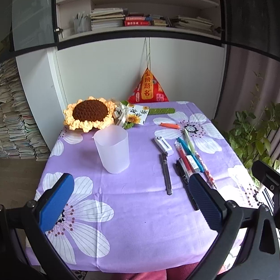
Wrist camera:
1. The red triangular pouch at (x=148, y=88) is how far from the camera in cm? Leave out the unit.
64.6
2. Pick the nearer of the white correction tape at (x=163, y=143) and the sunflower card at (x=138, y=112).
white correction tape
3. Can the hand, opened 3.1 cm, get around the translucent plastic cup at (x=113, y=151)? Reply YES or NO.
NO
